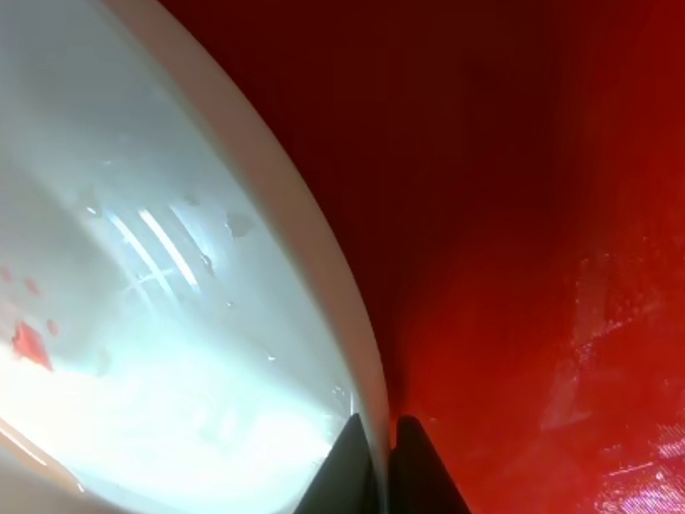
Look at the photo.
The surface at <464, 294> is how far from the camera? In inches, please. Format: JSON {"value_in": 3.4}
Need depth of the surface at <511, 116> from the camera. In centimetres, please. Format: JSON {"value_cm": 7.0}
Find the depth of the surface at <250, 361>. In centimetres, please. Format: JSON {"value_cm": 11.4}
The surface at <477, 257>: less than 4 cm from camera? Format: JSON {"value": false}
